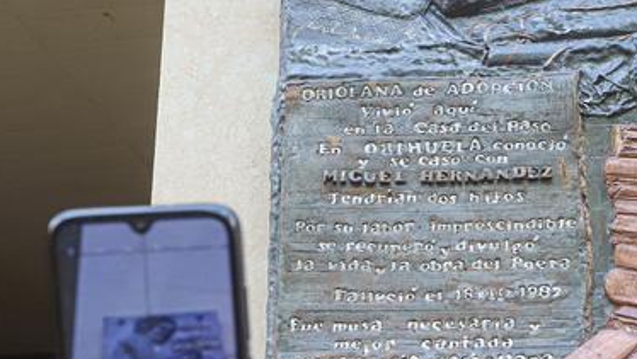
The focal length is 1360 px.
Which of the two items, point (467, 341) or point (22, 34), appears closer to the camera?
point (467, 341)

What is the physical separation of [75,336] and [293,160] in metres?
2.08

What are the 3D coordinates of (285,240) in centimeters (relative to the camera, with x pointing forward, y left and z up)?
(301, 7, -14)

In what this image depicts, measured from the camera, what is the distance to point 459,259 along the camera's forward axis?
294 cm

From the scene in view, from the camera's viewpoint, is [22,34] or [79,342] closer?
[79,342]

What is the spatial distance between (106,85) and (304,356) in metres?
5.32

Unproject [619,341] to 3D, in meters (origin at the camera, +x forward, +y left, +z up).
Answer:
(2.79, -0.63, -0.34)

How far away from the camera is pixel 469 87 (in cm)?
311

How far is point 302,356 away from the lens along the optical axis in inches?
114

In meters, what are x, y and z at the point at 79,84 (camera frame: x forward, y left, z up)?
(8.02, 1.37, 0.55)

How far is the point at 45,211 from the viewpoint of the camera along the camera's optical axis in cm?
1015

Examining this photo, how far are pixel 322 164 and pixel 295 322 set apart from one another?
38cm

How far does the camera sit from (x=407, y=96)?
10.2 feet

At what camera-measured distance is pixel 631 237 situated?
2.90 m

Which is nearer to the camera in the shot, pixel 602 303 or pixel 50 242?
pixel 50 242

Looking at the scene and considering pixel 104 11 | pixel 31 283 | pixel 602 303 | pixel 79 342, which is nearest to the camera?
pixel 79 342

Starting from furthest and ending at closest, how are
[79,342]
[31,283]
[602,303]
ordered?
[31,283] > [602,303] > [79,342]

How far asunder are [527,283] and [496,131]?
364 mm

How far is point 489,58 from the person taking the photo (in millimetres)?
3136

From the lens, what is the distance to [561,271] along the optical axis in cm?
289

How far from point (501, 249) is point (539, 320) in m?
0.18

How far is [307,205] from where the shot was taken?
3.05m

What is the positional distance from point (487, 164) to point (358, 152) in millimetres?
294
